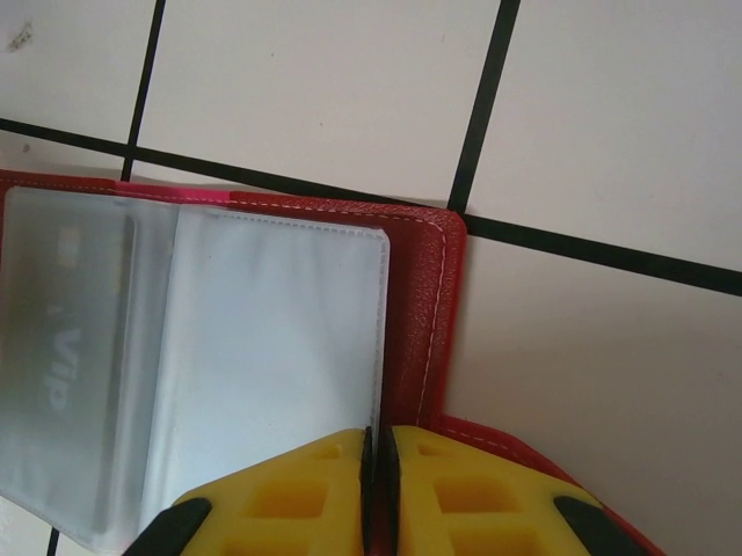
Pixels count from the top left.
Looking at the image, is the card holder at (187,342) situated on the gripper's left or right?
1) left
2) right

1)

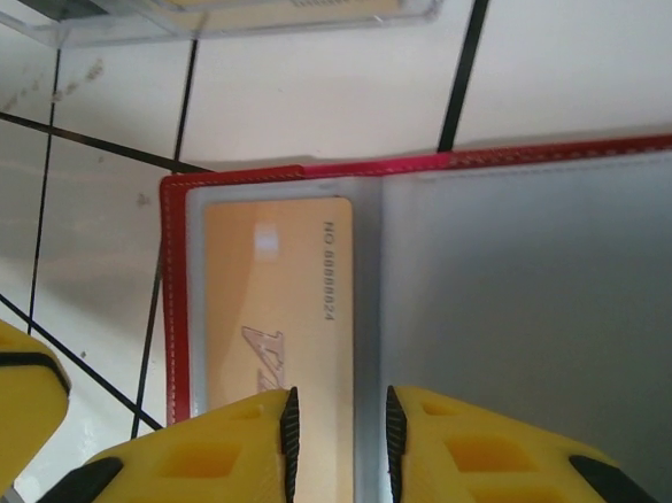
Looking at the image, is the thin cream credit card at (278,255) situated on the gripper's left or right?
1) left
2) right

1)

